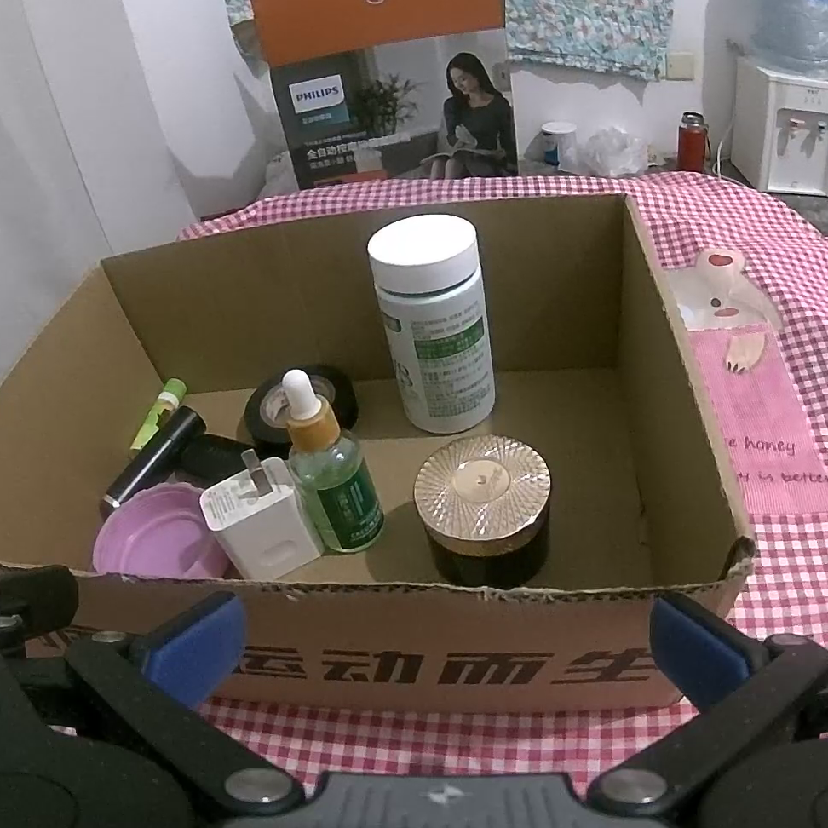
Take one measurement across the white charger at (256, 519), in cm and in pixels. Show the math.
Real size ≈ 4.2 cm
Edge pixels: (217, 540), (298, 497)
Size in the image = sqrt((298 - 217)^2 + (540 - 497)^2) = 92 px
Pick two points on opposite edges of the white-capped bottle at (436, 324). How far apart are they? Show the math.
Real size ≈ 5.2 cm
Edge pixels: (384, 332), (487, 317)
Size in the image = sqrt((487 - 384)^2 + (332 - 317)^2) = 104 px
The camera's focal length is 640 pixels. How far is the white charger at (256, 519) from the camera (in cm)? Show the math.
Distance = focal length * real size / size in the image = 640 * 4.2 / 92 = 29.2 cm
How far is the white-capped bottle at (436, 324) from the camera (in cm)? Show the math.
Distance = focal length * real size / size in the image = 640 * 5.2 / 104 = 32.0 cm
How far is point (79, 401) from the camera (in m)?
0.324
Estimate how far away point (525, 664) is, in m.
0.197
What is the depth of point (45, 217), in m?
1.157
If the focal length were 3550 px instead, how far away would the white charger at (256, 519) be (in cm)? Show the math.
Distance = focal length * real size / size in the image = 3550 * 4.2 / 92 = 162.1 cm
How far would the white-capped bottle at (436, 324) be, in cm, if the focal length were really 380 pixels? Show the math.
Distance = focal length * real size / size in the image = 380 * 5.2 / 104 = 19.0 cm
